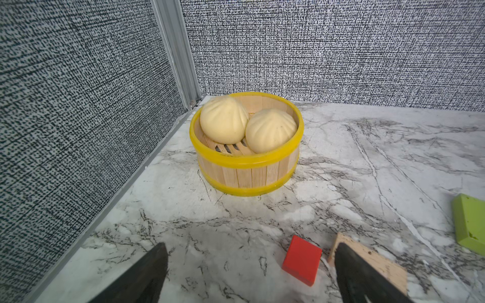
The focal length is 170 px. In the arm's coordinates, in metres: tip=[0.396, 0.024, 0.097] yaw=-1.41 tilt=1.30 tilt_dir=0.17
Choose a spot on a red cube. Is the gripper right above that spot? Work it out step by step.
Red cube: pixel (302, 259)
Where the gripper would land: (252, 295)
Error right in the image ≈ 0.049 m
Error up in the image ≈ 0.022 m
Image right, in the arm's axes = (cos(yaw), sin(yaw)) = (cos(-1.41), sin(-1.41)) = (0.160, -0.987)
Image up, in the arm's axes = (-sin(yaw), cos(yaw)) = (0.987, 0.160)
Move = error right × image right + error up × image up = 0.049 × (0.160, -0.987) + 0.022 × (0.987, 0.160) = (0.030, -0.045) m
Goal = tip + move = (0.396, 0.024) + (0.030, -0.045) = (0.426, -0.021) m
Distance to move = √(0.030² + (-0.045)²) = 0.054 m
Lined up (within 0.02 m)? 0.054 ≥ 0.02, so no
